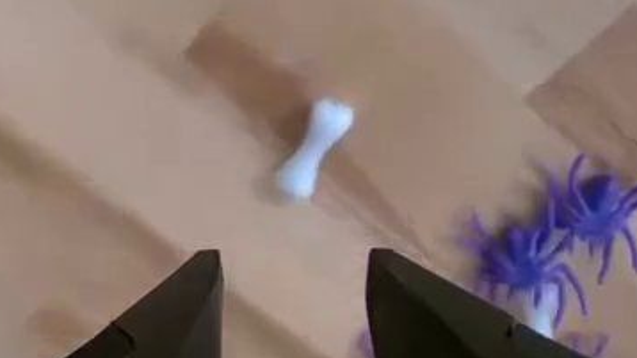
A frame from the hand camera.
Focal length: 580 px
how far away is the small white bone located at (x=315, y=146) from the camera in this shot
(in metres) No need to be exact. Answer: 0.14 m
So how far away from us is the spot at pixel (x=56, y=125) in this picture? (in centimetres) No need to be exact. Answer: 14 cm
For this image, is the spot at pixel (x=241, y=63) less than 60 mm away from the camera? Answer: nope
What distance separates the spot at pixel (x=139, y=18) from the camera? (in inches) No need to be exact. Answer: 5 in
